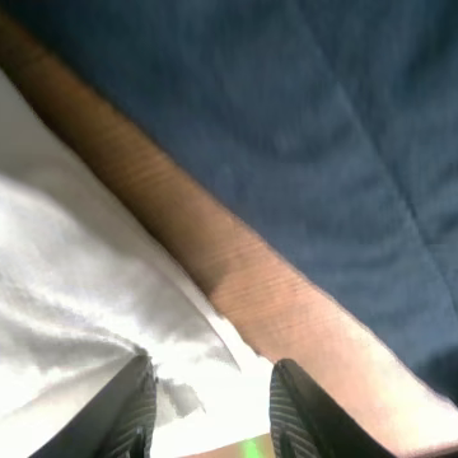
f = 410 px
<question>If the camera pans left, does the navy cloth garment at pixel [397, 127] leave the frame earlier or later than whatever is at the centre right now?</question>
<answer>Earlier</answer>
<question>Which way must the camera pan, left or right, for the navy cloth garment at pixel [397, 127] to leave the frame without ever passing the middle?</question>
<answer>Left</answer>
